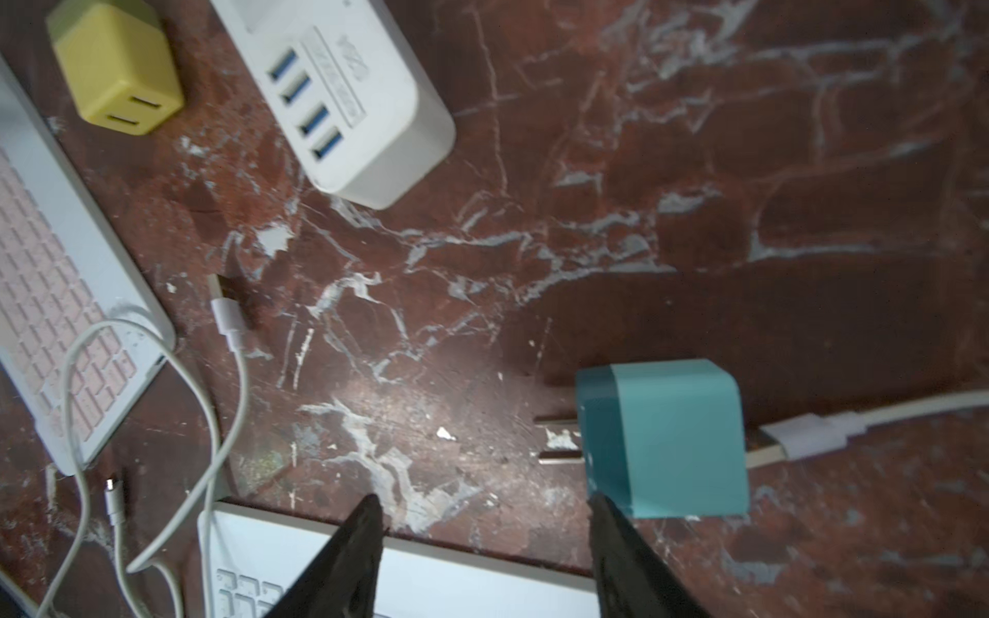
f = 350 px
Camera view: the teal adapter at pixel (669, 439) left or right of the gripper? right
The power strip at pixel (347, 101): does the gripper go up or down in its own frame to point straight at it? up
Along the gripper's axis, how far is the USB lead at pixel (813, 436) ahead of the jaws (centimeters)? about 1.5 centimeters
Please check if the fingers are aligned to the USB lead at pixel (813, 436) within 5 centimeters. nope
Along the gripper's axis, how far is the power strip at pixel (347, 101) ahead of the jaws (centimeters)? about 6.8 centimeters
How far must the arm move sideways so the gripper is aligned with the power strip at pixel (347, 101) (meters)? left: 0.046 meters
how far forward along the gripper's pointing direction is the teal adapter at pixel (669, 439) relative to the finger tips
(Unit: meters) about 0.013 meters
